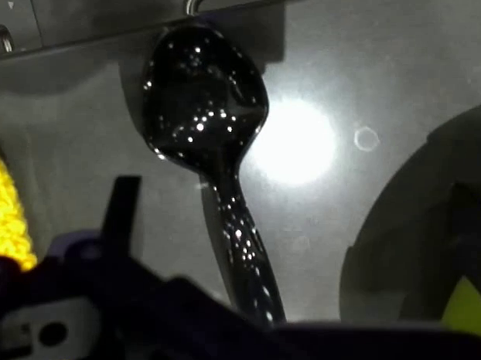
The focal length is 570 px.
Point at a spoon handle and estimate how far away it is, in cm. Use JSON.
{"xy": [249, 276], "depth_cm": 26.5}
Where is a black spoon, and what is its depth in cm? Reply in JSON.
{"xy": [204, 111], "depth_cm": 23.5}
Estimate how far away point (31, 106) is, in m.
0.260
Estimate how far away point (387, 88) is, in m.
0.271
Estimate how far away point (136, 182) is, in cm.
15.0
